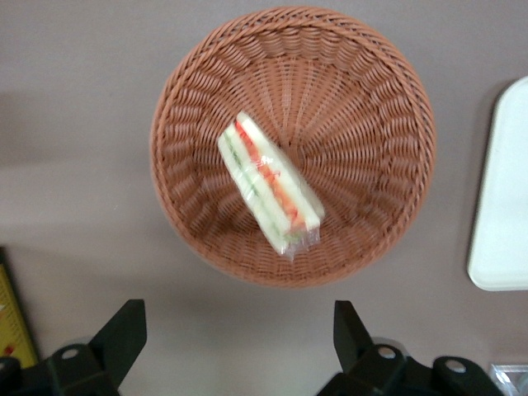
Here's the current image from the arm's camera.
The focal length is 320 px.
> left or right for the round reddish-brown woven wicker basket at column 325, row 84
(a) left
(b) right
b
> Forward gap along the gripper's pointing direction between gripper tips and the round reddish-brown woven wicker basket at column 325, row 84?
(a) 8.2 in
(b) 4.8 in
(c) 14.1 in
a
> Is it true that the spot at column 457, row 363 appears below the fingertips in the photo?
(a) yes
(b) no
a
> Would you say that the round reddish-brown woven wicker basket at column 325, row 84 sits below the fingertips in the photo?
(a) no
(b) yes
a
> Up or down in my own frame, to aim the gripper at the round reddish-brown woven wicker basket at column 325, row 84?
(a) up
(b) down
a
